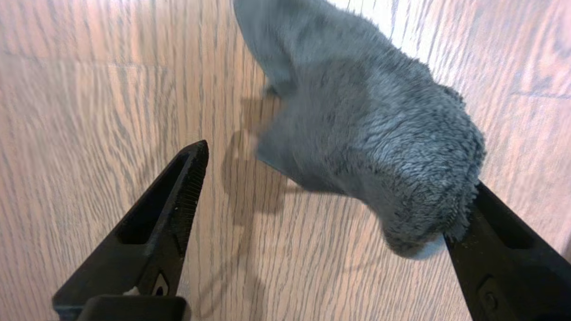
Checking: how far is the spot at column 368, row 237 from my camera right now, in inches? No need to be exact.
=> 11 in, roughly.
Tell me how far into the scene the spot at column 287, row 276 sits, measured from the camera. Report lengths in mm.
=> I'd say 291 mm.
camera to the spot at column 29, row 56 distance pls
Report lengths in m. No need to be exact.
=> Maybe 0.22 m.
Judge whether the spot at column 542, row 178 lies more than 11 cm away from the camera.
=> Yes
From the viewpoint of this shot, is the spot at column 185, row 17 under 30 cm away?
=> Yes
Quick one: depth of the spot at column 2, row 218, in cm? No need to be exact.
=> Estimated at 27 cm.
